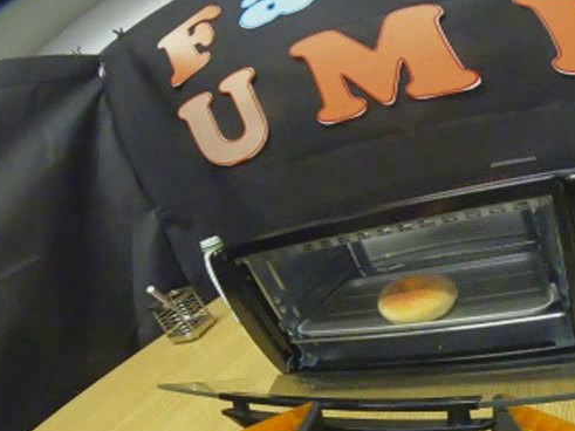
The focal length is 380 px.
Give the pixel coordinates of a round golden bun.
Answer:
(418, 298)

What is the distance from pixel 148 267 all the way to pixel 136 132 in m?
0.546

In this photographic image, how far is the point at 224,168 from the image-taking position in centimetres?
117.7

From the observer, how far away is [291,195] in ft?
3.611

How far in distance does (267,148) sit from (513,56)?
693 mm

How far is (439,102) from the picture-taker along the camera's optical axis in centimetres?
81.8

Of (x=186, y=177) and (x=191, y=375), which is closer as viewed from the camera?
(x=191, y=375)

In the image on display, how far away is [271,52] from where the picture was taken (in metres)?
0.977

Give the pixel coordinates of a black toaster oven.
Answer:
(467, 266)

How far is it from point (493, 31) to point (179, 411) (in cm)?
101.8

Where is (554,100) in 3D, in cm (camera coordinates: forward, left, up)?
(67.8, -56.3, 33.4)

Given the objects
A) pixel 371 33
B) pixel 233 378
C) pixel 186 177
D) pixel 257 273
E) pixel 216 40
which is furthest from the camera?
pixel 186 177

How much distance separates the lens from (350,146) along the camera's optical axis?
3.165ft

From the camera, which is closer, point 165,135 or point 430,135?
point 430,135

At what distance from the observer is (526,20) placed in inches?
25.53

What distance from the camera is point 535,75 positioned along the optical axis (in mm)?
683

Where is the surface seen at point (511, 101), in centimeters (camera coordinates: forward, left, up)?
(73.3, -47.6, 32.4)

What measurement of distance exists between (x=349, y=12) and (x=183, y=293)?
2.810 feet

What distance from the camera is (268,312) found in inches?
14.49

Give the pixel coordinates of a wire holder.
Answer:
(183, 313)
